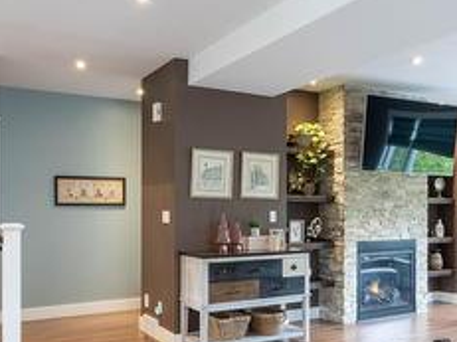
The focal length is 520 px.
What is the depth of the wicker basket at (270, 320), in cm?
510.9
